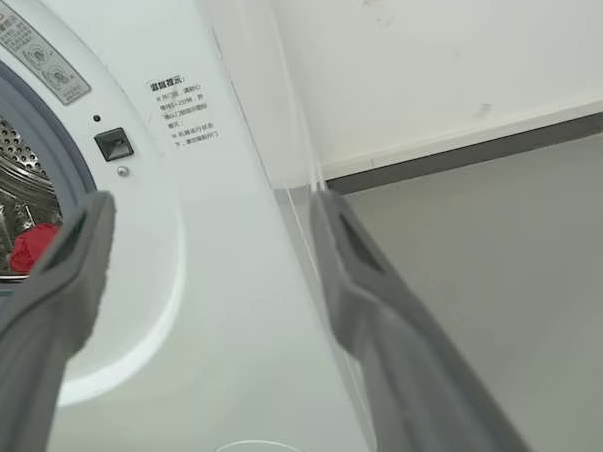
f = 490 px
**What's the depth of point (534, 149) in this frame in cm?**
101.0 cm.

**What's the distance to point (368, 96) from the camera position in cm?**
92.9 cm.

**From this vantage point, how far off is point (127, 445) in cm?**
53.6 cm.

